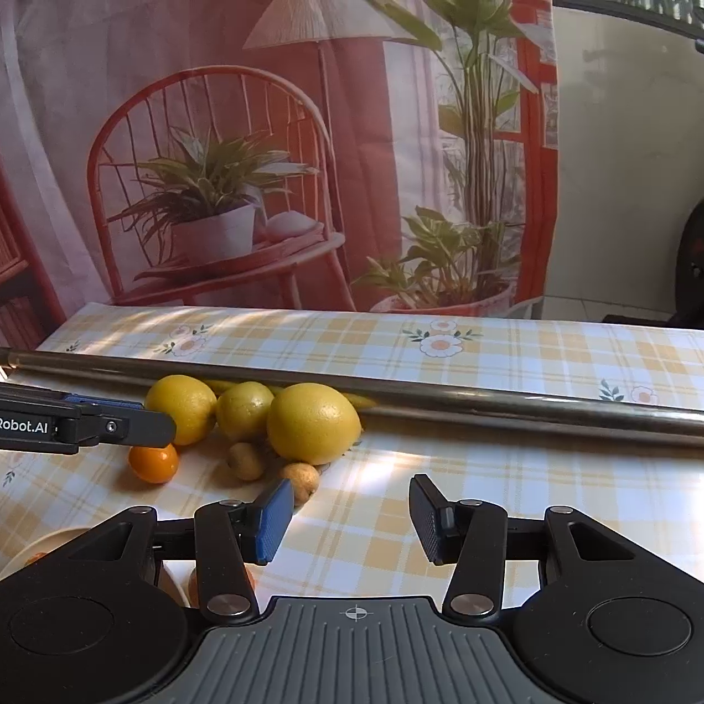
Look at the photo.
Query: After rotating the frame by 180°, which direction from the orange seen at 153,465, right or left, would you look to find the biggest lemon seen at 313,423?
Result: left
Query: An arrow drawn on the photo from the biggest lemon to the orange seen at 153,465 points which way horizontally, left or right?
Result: left
